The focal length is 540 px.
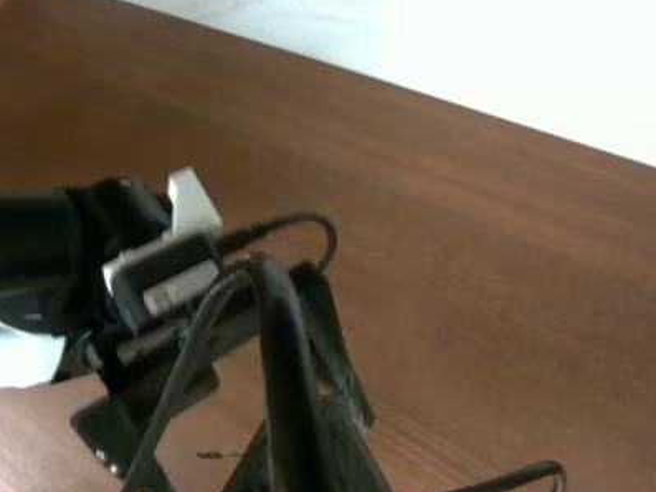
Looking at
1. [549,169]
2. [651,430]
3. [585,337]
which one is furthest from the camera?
[549,169]

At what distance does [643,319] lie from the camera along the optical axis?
563 mm

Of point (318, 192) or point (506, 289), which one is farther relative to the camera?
point (318, 192)

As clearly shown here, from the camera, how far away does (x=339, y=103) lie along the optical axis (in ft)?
2.404

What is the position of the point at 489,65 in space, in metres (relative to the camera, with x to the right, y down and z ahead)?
(0.189, -0.212, 0.625)

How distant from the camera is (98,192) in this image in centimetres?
31.0

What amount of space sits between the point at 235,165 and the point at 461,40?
0.321m

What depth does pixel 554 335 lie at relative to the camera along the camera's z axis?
56.6 centimetres

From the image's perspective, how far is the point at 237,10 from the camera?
2.504 feet

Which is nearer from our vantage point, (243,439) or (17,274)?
(17,274)

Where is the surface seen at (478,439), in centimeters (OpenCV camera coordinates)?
(14.6, 18.9, 53.2)

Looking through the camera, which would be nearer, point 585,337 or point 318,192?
point 585,337

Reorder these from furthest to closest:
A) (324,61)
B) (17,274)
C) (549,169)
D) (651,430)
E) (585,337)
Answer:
(324,61) > (549,169) > (585,337) > (651,430) > (17,274)

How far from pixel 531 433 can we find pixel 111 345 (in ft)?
1.395

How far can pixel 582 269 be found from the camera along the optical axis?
23.33 inches

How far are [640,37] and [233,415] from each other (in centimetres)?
54.9

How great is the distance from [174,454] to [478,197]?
1.462ft

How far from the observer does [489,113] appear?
2.278 ft

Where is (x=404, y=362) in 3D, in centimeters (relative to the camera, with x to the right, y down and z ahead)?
(8.0, 12.2, 57.3)

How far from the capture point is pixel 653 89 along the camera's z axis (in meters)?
0.546

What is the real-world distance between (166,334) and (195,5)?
0.699 metres

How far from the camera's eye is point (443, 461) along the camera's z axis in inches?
20.79

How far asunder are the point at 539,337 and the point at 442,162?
23.8cm
